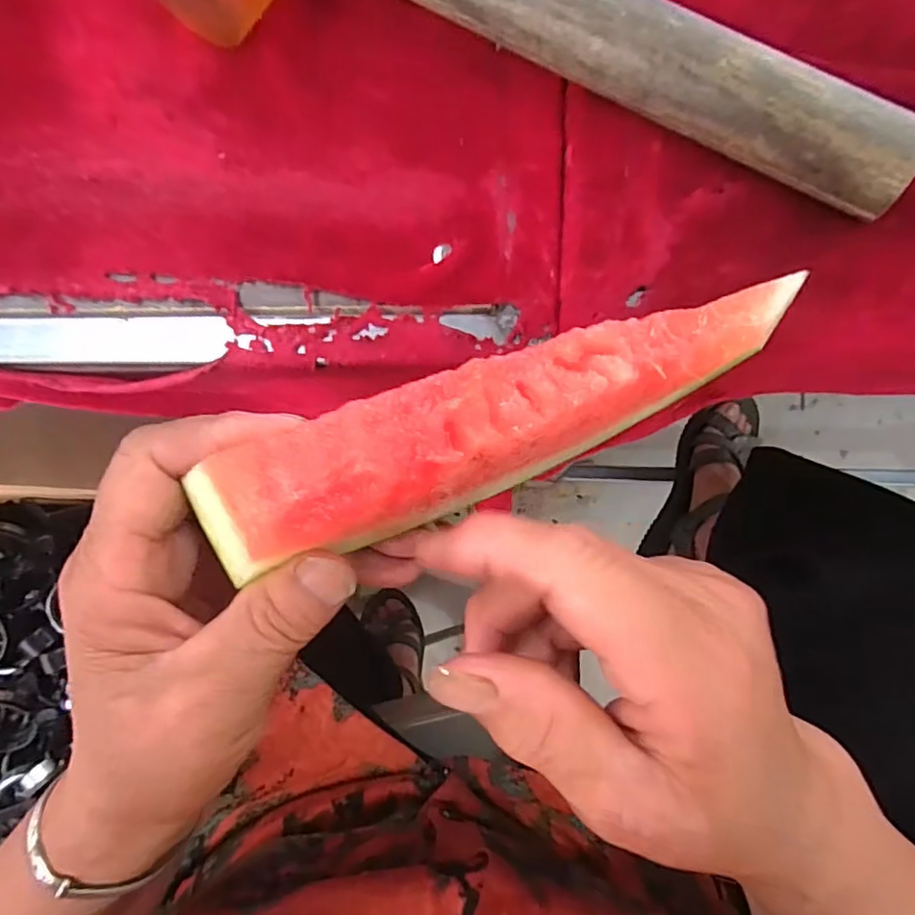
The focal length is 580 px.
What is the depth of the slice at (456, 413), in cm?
16.4
